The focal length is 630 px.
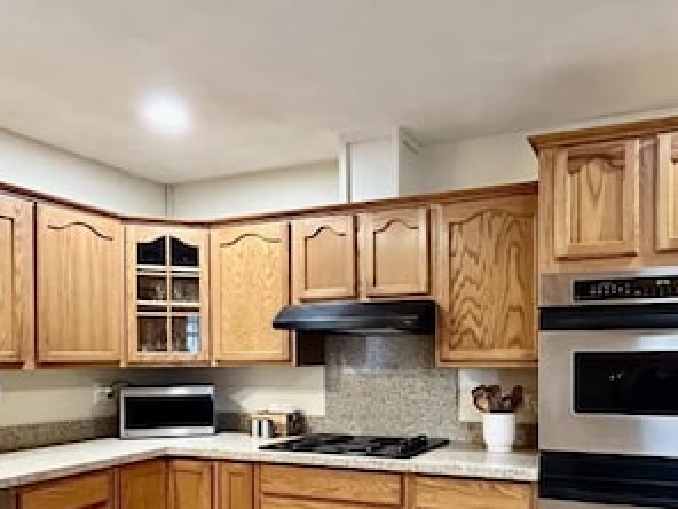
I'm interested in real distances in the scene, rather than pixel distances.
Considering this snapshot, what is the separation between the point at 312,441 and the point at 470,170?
5.46 ft

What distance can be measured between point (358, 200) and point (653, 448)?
1.93m

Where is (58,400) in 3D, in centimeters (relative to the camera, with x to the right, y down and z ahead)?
(-149, 82, 355)

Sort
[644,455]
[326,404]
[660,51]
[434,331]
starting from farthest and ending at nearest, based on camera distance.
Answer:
[326,404]
[434,331]
[660,51]
[644,455]

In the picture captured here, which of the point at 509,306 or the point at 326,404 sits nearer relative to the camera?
the point at 509,306

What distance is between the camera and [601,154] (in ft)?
7.86

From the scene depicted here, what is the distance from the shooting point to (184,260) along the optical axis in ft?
12.3

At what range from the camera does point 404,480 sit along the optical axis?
257 centimetres

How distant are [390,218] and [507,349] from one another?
0.88m

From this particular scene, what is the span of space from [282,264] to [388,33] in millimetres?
1411

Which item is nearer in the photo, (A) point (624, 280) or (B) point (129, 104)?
(A) point (624, 280)

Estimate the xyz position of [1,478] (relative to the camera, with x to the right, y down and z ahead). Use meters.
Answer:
(-1.27, 0.87, 2.47)

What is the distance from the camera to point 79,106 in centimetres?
322

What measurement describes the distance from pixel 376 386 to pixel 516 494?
4.00 feet

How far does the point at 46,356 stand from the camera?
10.3ft

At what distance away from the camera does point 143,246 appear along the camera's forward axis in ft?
12.1

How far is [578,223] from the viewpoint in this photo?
2.40 m

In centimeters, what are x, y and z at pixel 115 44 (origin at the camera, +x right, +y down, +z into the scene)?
(-79, -73, 263)

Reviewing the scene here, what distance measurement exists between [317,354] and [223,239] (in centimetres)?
82

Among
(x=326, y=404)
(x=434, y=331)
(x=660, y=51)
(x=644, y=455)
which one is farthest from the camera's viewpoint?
(x=326, y=404)

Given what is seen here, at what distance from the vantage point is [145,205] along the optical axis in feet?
14.3

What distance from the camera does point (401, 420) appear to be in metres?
3.31

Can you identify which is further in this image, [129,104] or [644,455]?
[129,104]
